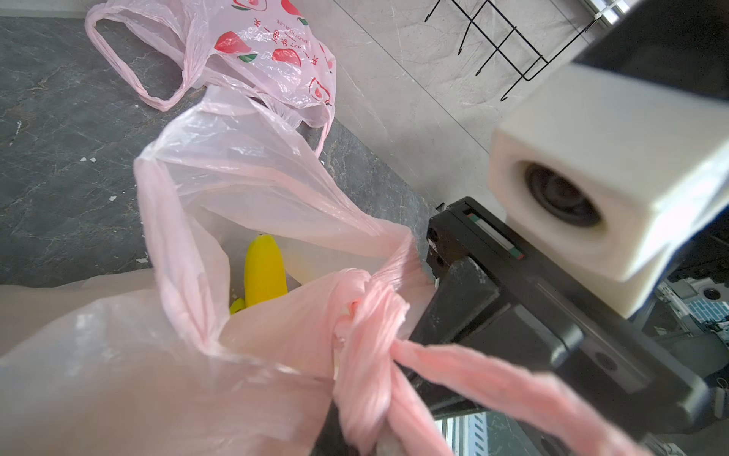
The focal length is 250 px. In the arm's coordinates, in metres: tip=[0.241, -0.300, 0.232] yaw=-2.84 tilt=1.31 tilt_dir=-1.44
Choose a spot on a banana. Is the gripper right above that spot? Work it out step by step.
Banana: at (264, 267)
Spot straight below the gripper: (364, 361)
Error right in the image ≈ -0.031 m
Error up in the image ≈ 0.096 m
Image right, in the arm's axes = (cos(yaw), sin(yaw)) = (cos(-2.84), sin(-2.84)) = (-0.955, -0.297)
Image up, in the arm's axes = (-sin(yaw), cos(yaw)) = (0.297, -0.955)
Move = error right × image right + error up × image up = -0.031 × (-0.955, -0.297) + 0.096 × (0.297, -0.955) = (0.058, -0.082) m
Goal = tip + move = (0.241, -0.300) + (0.058, -0.082) = (0.299, -0.382) m
Length of the move = √(0.058² + (-0.082)²) = 0.100 m
Lined up (within 0.02 m)? 0.100 ≥ 0.02, so no
